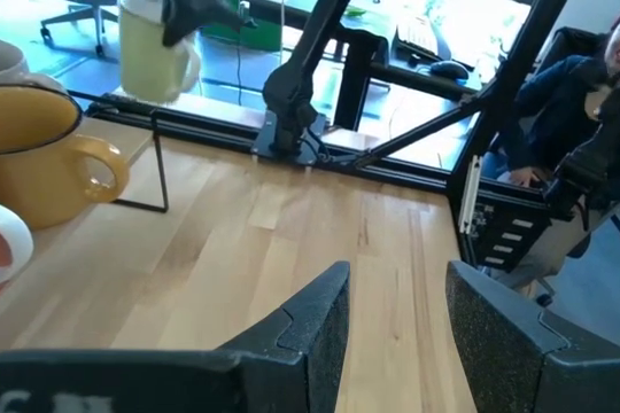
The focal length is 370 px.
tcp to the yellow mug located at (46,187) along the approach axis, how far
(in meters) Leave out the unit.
0.220
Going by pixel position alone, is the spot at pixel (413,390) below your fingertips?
yes
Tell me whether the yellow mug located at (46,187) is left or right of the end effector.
left
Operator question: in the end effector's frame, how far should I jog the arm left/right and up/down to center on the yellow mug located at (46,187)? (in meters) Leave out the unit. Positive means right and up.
(-0.295, -0.038)
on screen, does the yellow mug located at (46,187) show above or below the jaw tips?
above
